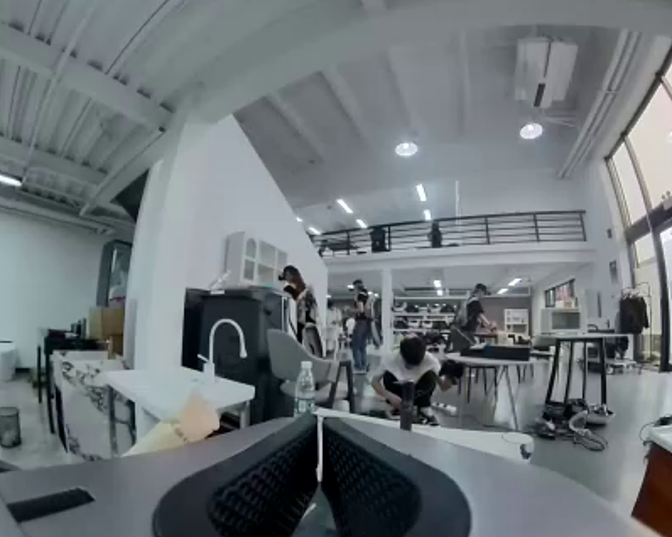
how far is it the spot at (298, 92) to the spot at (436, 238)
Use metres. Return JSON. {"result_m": 4.86}
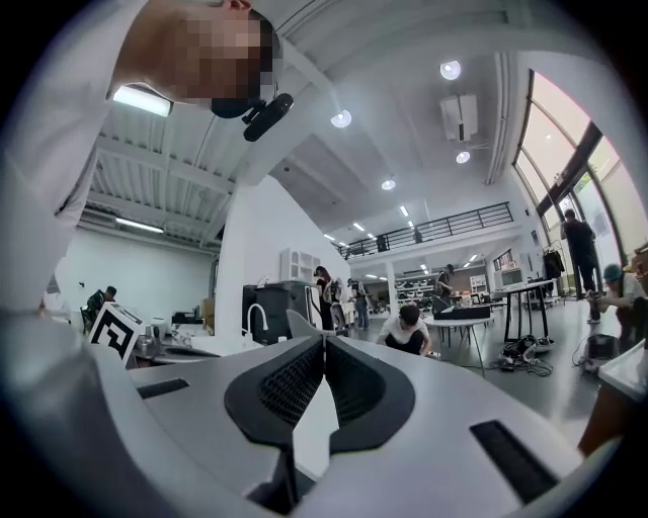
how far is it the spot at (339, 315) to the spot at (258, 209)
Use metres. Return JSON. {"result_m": 2.48}
